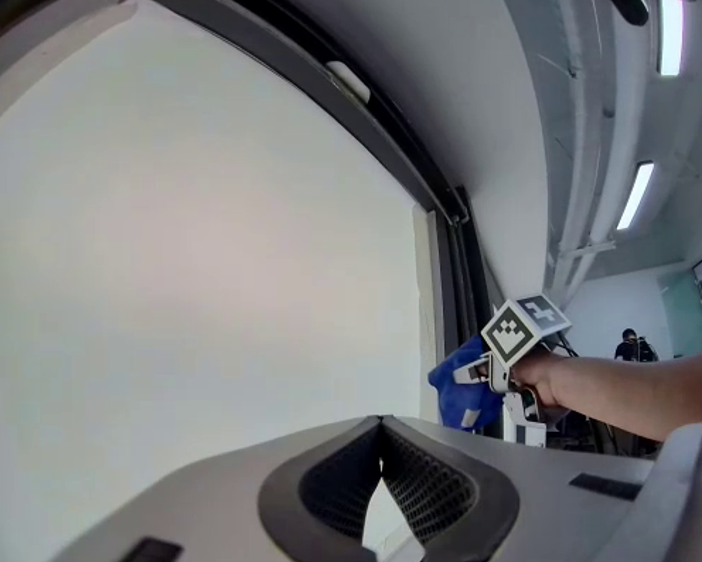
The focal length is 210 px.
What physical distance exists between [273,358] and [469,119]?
60.2 cm

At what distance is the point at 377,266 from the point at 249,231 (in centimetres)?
20.6

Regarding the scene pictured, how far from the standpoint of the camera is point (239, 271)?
7.60 inches

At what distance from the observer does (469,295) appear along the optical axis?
43.9cm

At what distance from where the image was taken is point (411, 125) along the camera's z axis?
1.085 ft

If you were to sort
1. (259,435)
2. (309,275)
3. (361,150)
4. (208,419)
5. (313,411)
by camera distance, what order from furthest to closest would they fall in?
(361,150), (309,275), (313,411), (259,435), (208,419)

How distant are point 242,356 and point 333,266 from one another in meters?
0.154

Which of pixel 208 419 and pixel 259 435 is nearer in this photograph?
pixel 208 419

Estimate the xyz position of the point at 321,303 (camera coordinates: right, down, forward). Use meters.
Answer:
(-0.035, 0.027, 0.254)

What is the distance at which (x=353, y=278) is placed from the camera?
30.4cm

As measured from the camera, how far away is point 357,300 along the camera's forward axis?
0.980 feet

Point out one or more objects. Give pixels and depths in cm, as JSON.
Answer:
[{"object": "cloth", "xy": [459, 391], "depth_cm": 28.8}]

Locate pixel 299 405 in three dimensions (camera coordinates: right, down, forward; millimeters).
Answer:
(-57, 127, 198)

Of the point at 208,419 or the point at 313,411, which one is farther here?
the point at 313,411

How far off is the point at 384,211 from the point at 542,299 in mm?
315

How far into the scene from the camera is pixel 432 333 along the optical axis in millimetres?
440

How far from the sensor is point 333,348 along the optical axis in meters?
0.249

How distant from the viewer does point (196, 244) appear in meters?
0.169
